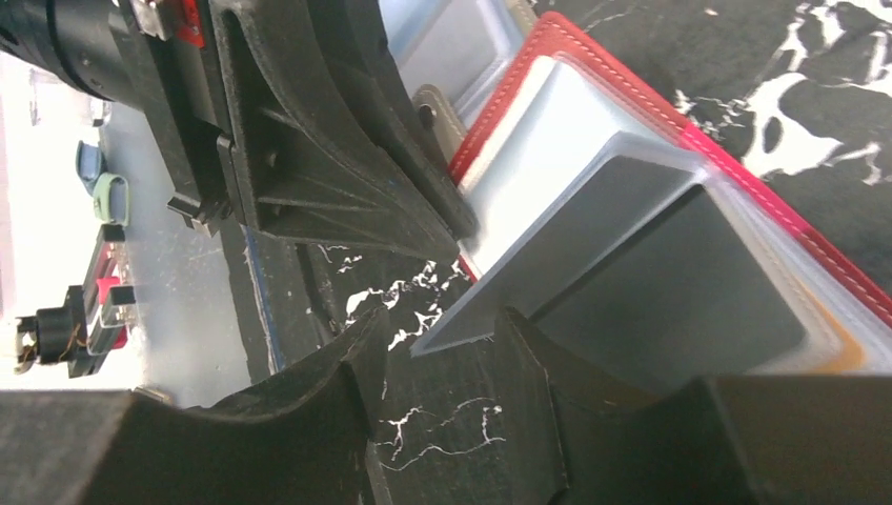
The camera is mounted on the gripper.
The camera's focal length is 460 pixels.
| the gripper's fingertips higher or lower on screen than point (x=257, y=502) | higher |
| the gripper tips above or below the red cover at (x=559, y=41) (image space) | below |
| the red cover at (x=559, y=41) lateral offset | 3.9 centimeters right |
